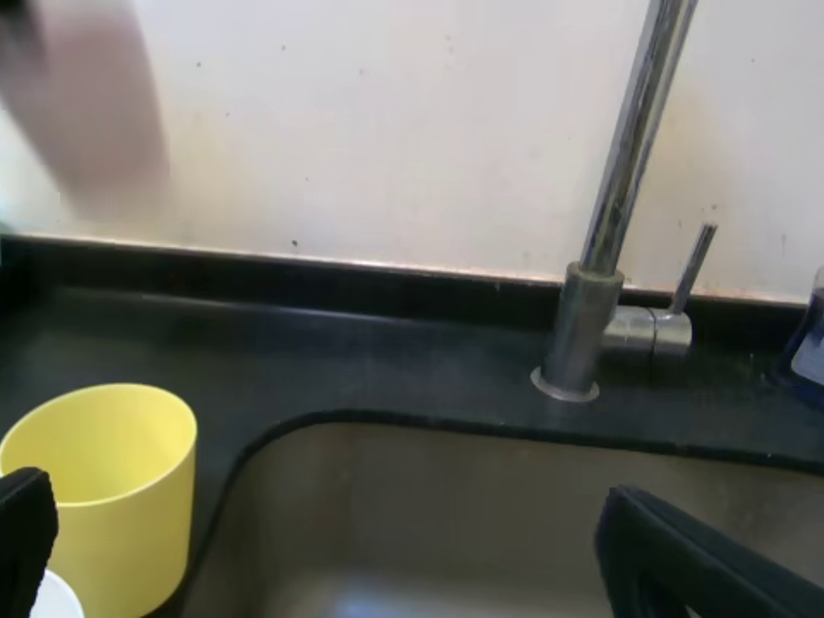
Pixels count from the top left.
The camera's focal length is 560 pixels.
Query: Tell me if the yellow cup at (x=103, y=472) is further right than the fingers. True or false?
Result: false
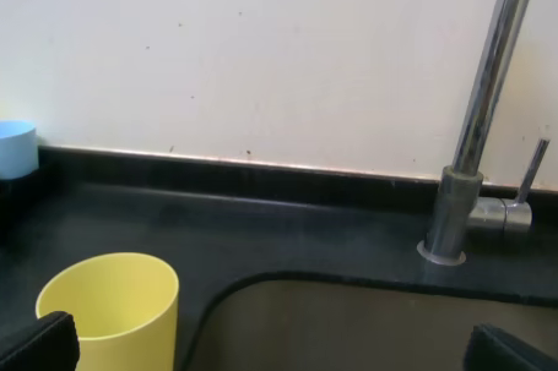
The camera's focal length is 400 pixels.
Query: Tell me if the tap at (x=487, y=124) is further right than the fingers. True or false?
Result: true
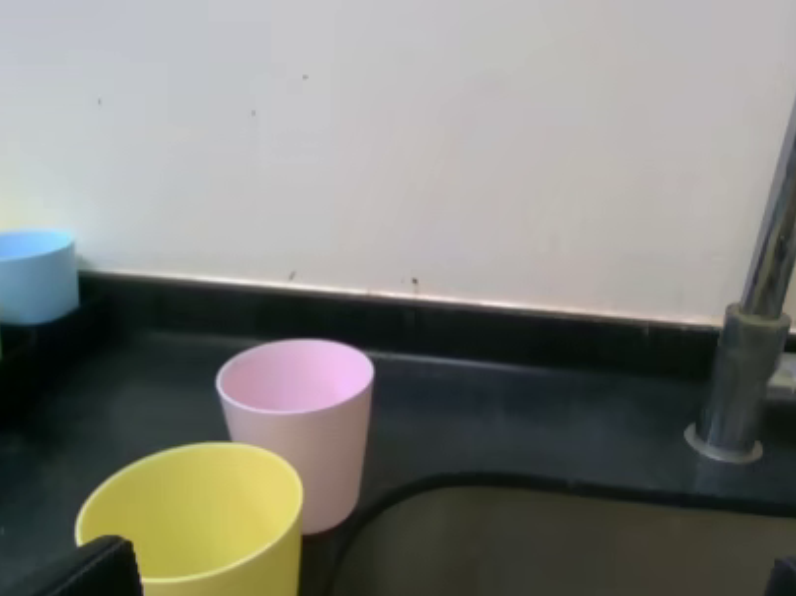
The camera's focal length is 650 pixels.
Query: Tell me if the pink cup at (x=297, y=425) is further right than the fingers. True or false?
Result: false
